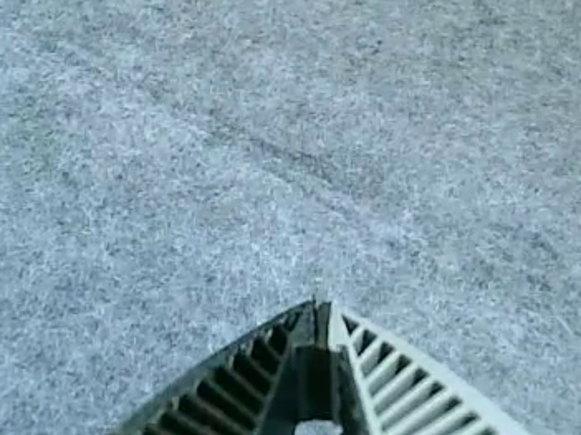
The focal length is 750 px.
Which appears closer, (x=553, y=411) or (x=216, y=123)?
(x=553, y=411)

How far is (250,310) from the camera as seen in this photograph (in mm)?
182

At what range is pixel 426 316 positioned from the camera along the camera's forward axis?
182mm

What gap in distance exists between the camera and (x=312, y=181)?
0.202 m

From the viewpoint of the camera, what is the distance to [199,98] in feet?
0.702

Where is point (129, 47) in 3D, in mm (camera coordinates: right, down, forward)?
(-46, -50, 222)

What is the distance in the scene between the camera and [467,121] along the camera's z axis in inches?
8.37

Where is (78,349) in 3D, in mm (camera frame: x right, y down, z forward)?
(-48, 30, 177)

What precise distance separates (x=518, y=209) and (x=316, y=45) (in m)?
0.078

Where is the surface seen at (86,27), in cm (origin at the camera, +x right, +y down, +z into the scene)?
(-5.9, -5.6, 22.5)

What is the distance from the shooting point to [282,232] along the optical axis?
0.634 feet

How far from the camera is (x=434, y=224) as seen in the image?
196 mm

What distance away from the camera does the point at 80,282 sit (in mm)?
185

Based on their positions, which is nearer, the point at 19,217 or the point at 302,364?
the point at 302,364

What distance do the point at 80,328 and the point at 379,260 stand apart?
74 mm

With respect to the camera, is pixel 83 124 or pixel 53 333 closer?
pixel 53 333

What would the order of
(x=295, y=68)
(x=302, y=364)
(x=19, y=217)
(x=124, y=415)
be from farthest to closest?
1. (x=295, y=68)
2. (x=19, y=217)
3. (x=124, y=415)
4. (x=302, y=364)

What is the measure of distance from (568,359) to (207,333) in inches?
3.45

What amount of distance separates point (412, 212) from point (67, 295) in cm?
8.9

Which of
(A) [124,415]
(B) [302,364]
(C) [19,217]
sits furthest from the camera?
(C) [19,217]

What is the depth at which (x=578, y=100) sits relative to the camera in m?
0.218

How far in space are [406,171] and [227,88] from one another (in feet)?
0.186

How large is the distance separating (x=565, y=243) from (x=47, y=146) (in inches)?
5.50
